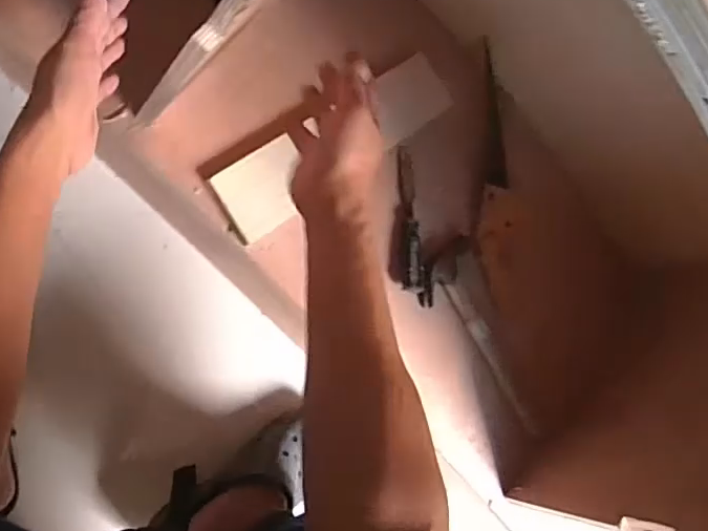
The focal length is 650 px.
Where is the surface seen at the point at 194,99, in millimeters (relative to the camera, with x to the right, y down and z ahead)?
(-165, -178, 661)

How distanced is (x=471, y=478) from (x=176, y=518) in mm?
494

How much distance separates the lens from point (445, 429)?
2.698 ft

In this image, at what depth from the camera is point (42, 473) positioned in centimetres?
64.0

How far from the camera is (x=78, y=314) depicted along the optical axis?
0.688 meters

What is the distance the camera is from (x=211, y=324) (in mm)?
768

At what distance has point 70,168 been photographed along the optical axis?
1.364 feet

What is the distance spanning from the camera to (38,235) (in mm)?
384

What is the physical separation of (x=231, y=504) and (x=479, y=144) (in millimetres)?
541

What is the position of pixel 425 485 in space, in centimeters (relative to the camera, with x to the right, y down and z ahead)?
(5.4, 14.0, 40.7)

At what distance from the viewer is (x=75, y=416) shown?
66.5 centimetres

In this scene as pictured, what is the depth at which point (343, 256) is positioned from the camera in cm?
47.9

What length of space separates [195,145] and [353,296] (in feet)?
0.999

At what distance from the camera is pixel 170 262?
0.760 metres

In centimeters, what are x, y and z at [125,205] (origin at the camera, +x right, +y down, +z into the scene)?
(-27.6, -7.4, 75.1)
